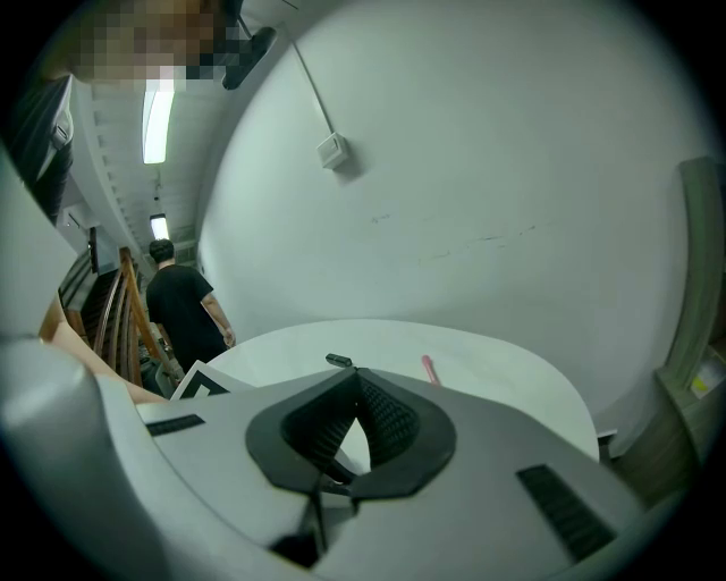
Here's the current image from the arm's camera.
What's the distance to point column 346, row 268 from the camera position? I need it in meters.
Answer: 0.617 m.
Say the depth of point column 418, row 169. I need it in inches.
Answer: 15.2 in.
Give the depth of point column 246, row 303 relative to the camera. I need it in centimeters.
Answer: 138.6 cm.
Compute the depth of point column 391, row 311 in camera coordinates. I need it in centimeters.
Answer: 56.2 cm.
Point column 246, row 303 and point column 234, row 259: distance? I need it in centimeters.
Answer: 41.0 cm.
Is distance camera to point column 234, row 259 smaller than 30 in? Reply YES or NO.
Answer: NO.
